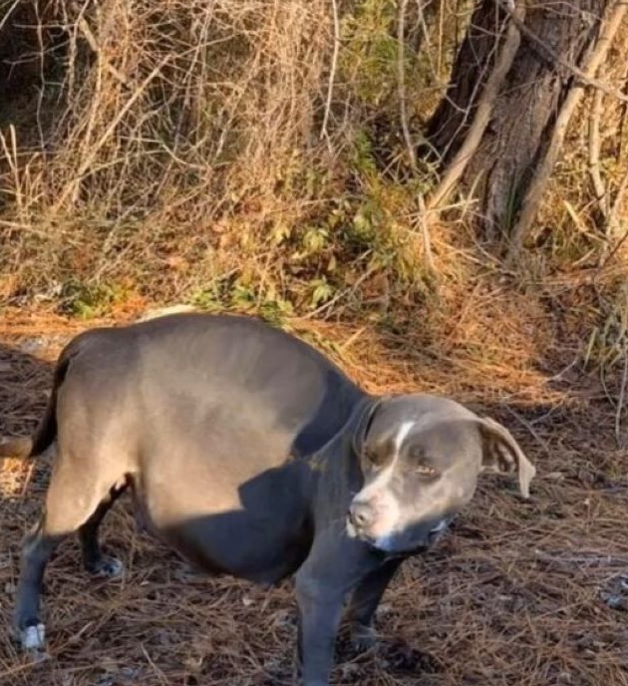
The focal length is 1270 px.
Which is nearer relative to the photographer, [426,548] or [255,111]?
[426,548]

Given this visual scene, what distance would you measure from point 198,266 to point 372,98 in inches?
52.9

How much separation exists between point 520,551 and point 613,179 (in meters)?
3.03

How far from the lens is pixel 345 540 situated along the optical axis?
123 inches

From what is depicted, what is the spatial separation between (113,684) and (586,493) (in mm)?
2163

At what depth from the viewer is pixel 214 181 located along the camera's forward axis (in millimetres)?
6269

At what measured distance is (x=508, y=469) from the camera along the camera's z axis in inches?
123

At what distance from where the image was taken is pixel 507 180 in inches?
260

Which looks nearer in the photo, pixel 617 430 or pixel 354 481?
pixel 354 481

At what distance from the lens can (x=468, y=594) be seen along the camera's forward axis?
410cm

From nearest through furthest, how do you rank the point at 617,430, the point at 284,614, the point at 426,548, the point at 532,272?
the point at 426,548 → the point at 284,614 → the point at 617,430 → the point at 532,272

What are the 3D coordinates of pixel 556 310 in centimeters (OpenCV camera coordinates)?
(121, -16, 636)

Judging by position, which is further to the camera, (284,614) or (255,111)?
(255,111)

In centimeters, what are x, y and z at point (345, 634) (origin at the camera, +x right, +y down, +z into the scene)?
(9, 85, 373)

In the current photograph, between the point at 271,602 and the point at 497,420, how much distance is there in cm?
183

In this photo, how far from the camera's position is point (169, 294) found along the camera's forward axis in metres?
6.18

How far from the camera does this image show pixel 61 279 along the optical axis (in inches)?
248

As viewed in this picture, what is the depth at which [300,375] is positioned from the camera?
11.1ft

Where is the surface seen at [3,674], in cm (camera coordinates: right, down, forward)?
(-86, 92, 354)

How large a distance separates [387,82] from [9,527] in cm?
341

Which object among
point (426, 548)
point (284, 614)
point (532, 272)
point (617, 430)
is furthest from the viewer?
point (532, 272)

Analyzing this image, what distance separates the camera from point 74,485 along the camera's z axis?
11.4ft

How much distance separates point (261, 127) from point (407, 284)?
3.42ft
